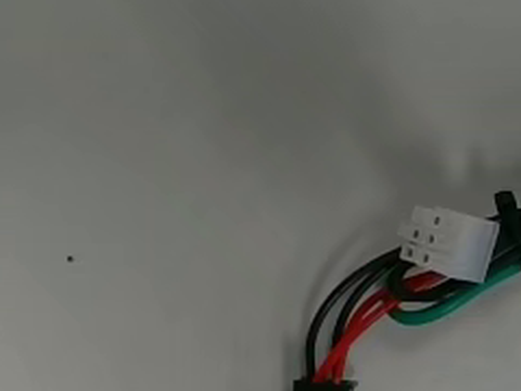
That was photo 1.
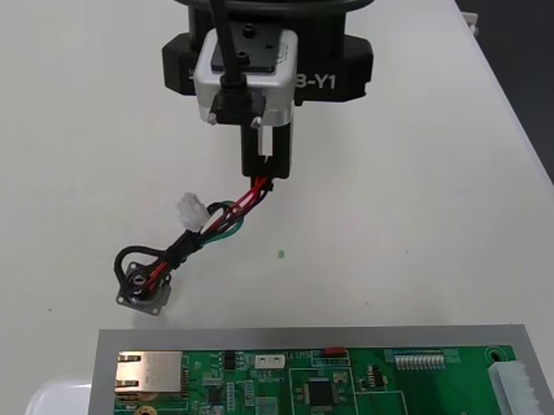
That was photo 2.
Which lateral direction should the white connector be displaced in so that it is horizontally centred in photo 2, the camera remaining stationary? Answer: right
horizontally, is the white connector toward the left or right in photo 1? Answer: right
